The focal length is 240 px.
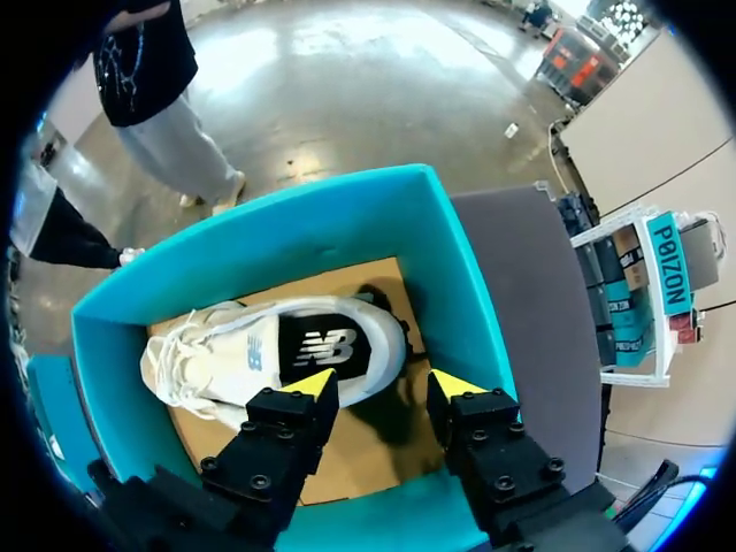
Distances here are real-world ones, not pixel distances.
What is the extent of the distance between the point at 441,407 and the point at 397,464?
0.678ft

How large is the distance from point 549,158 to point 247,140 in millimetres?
2276

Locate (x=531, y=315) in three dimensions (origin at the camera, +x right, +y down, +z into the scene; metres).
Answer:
(0.207, 0.046, 0.293)

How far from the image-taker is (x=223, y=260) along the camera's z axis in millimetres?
155

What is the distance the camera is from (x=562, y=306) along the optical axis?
0.999ft

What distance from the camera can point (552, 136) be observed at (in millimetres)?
1566

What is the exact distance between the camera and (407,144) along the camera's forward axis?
50.08 inches

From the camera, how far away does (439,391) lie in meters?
0.096

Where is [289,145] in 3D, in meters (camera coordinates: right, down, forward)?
(-0.555, -0.802, 1.171)

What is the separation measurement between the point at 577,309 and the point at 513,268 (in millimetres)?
159

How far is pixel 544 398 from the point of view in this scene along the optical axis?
271mm

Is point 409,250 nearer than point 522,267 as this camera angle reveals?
Yes

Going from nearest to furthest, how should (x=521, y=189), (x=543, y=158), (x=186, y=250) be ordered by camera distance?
(x=186, y=250)
(x=521, y=189)
(x=543, y=158)

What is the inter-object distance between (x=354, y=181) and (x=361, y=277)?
0.138 metres

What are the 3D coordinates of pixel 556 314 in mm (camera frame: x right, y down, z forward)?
(262, 49, 300)

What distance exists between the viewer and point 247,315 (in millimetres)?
145

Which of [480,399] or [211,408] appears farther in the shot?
[211,408]

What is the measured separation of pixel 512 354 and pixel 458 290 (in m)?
0.198

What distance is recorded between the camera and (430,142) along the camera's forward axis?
1.302 metres

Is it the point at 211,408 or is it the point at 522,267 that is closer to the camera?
the point at 211,408

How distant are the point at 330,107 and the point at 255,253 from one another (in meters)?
1.619

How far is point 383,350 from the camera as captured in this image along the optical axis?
0.436 feet

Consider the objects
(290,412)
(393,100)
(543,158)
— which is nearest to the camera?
(290,412)
